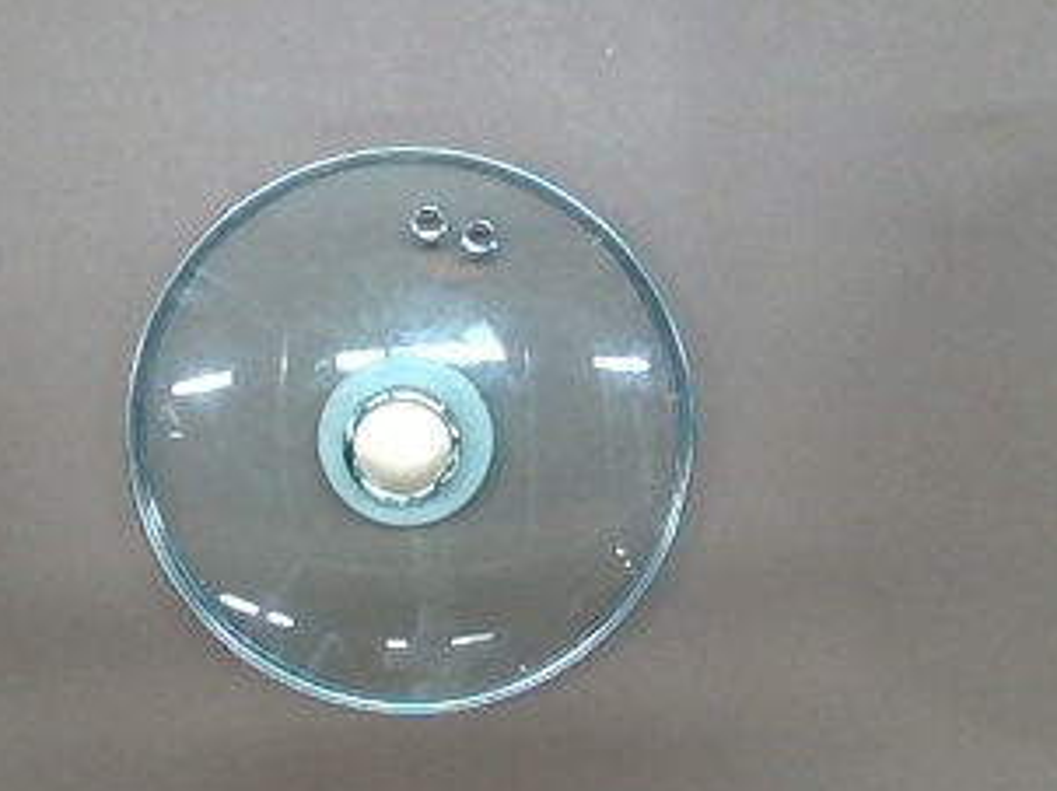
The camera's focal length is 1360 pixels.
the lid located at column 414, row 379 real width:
23.5 centimeters
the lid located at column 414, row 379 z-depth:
53.8 centimeters
